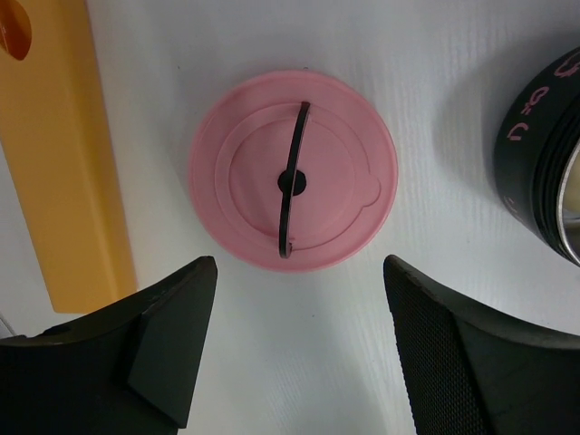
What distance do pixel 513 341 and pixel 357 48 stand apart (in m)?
0.173

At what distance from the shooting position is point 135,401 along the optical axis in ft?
0.260

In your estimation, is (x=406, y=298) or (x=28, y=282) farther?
(x=28, y=282)

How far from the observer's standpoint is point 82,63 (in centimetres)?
18.2

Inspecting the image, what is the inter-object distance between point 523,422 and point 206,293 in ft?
0.343

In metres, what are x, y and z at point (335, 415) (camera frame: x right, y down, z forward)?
(0.037, 0.177, 0.315)

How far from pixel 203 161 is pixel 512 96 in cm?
18.1

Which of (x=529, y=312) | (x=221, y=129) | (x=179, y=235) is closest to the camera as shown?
(x=221, y=129)

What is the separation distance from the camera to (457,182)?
0.732 feet

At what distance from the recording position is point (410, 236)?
0.239m

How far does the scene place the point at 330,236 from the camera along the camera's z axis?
8.74 inches

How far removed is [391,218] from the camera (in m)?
0.234

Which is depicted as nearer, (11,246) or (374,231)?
(374,231)

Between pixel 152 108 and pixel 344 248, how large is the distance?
0.469 ft

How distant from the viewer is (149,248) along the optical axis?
0.245m

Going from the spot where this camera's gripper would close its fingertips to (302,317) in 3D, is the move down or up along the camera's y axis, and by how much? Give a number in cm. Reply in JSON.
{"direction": "down", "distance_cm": 5.6}

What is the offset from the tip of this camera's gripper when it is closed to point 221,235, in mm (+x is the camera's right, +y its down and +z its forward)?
(-46, -9, 70)

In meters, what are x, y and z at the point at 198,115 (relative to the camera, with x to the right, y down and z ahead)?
(-0.057, -0.060, 0.208)

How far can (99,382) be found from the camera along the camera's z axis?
0.065 meters

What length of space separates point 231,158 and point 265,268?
2.94 inches

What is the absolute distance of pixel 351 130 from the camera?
0.641 feet

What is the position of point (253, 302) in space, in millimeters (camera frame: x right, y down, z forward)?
(-31, 63, 263)

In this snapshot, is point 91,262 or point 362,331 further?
point 362,331

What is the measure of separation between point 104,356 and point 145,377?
0.021m

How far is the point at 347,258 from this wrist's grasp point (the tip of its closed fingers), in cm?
10.4

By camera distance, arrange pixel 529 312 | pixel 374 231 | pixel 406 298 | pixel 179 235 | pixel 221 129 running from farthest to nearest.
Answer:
pixel 529 312
pixel 179 235
pixel 374 231
pixel 221 129
pixel 406 298

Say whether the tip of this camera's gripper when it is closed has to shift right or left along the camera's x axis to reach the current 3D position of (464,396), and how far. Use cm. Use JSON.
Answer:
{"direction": "right", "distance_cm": 3.6}
